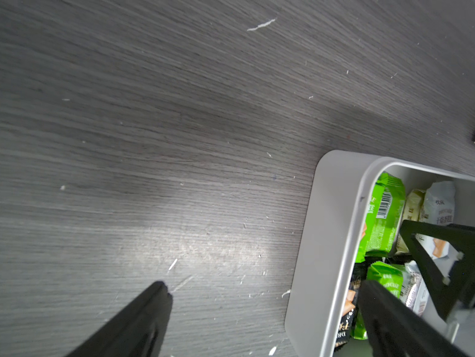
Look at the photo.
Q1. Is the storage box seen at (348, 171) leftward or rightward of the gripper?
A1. right

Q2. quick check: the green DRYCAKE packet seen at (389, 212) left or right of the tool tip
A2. right

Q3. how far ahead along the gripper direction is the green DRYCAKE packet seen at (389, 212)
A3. about 10.4 cm

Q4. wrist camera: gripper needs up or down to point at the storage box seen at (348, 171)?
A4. up

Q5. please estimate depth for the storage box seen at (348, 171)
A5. about 15.2 cm

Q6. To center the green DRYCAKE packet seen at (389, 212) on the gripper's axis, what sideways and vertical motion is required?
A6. right: 12.9 cm / down: 3.1 cm

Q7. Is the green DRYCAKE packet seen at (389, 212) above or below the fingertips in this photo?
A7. above

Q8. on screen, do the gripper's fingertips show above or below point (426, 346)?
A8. above

